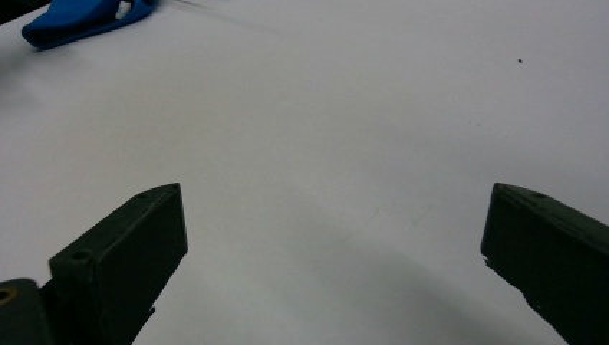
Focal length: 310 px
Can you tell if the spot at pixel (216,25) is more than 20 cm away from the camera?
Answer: yes
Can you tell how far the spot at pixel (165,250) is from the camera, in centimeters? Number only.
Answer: 8.1
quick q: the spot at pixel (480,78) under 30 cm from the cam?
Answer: yes
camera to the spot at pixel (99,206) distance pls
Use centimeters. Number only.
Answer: 19.3
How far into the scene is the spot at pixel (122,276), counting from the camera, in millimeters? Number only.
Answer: 64
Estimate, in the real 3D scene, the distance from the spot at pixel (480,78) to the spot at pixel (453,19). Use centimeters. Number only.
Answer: 7.6
